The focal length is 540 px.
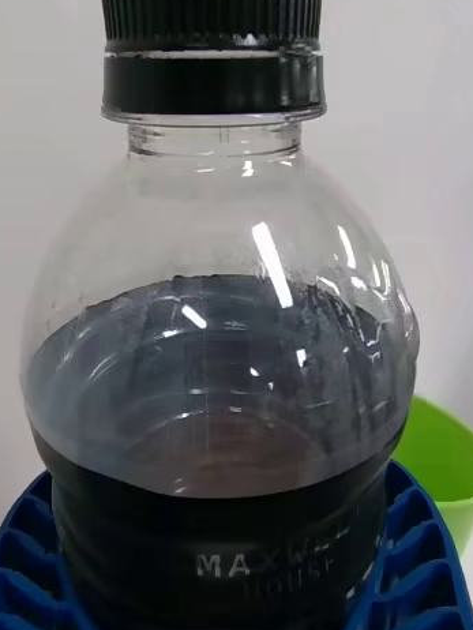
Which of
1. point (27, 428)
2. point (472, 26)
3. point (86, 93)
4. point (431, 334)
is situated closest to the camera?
point (86, 93)

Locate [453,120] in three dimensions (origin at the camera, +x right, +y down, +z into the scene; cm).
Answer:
(20.7, -18.5, 50.3)

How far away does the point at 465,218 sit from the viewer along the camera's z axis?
61.1 centimetres

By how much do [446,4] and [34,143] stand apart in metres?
0.372

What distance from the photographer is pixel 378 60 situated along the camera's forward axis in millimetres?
386

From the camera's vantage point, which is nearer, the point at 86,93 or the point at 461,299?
the point at 86,93

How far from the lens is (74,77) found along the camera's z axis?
22.9 centimetres

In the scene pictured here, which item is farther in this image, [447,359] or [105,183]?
[447,359]

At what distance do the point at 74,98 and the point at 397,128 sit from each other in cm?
29.6

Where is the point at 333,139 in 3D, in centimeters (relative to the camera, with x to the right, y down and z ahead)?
(6.9, -12.6, 38.0)

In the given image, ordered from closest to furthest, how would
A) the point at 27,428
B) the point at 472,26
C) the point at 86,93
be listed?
the point at 86,93
the point at 27,428
the point at 472,26

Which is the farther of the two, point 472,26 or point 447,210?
point 447,210

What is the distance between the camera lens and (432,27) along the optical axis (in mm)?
423

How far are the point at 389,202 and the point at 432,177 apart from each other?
7.9 centimetres

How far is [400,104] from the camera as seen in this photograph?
1.399 feet

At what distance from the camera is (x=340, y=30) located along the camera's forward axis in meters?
0.343

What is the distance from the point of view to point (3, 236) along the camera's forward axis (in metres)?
0.234

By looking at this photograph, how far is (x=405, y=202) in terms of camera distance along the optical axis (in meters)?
0.494

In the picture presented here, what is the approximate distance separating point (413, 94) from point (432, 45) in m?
0.043

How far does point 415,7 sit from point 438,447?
34.8cm

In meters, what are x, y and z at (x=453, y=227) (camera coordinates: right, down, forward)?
(0.241, -0.098, 0.593)

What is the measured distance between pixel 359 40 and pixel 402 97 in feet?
0.272

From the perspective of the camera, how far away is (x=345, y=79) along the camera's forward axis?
1.201 ft
